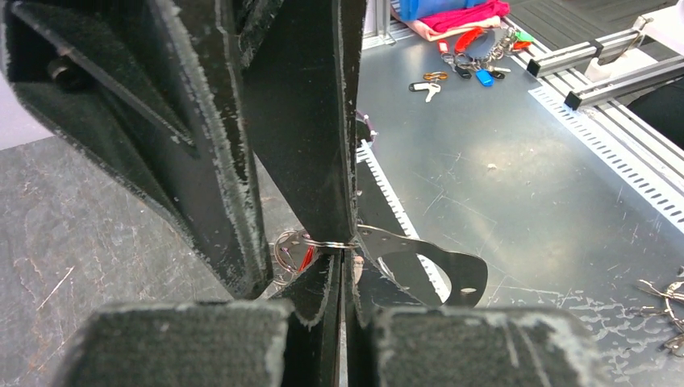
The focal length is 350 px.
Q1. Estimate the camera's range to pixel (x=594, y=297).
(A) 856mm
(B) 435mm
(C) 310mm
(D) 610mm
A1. (B)

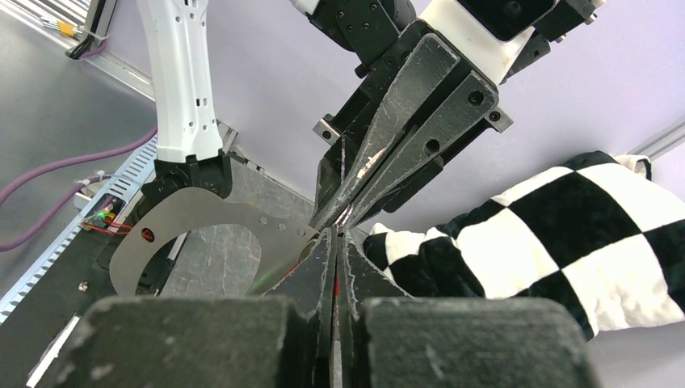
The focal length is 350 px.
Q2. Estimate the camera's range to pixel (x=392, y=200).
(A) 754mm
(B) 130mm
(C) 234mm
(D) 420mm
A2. (C)

